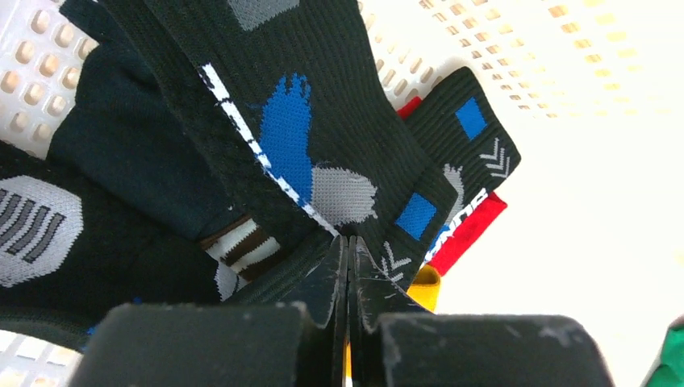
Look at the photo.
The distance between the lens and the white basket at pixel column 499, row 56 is 19.1 cm.
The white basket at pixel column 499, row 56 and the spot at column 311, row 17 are 10.9 cm apart.
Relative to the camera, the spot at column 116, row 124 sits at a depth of 16.2 cm.
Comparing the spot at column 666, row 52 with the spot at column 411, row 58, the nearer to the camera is the spot at column 666, row 52.
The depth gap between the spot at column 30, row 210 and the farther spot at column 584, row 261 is 19.0 cm.
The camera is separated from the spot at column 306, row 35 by 14.6 cm.
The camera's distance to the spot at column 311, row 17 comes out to 14.7 cm.
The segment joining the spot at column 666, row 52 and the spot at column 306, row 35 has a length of 14.3 cm.
